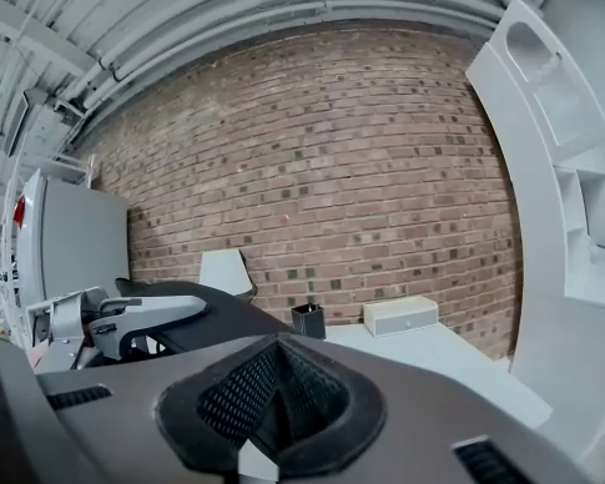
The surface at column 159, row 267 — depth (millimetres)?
~876 mm.
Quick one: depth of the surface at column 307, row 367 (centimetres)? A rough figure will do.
~8 cm.
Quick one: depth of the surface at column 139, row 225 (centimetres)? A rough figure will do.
~90 cm.
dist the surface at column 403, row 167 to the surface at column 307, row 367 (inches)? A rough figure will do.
~35 in.
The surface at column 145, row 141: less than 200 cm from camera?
Yep.
